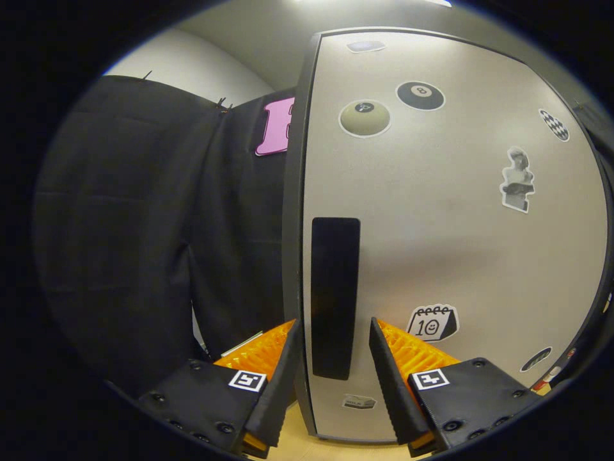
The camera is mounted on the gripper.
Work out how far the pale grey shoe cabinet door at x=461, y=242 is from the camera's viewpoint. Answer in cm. It's 13.2 cm away.
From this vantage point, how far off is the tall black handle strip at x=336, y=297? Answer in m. Looks like 0.146 m.
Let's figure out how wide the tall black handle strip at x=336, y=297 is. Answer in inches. Close to 1.3 in.
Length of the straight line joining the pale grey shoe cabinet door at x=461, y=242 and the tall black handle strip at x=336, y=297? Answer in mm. Estimated: 101 mm.
